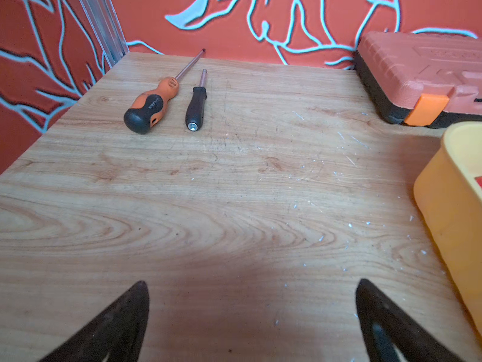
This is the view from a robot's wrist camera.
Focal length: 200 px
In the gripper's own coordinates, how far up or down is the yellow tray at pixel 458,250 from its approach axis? 0.029 meters down
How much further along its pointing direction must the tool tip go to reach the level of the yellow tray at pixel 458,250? 0.050 meters
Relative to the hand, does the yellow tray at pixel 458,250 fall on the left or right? right
